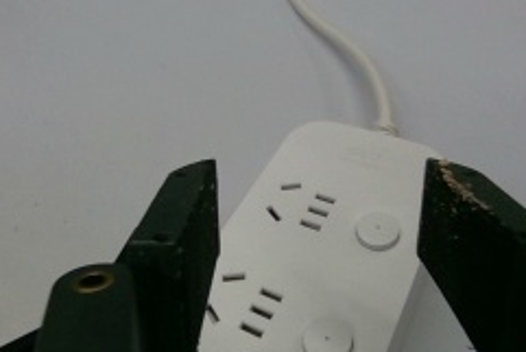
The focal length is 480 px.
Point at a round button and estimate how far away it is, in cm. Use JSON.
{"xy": [328, 335], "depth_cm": 13.8}
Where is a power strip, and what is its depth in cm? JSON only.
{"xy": [317, 274], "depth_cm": 15.4}
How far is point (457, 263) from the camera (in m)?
0.09
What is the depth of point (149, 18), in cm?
34.3
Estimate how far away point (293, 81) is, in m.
0.27
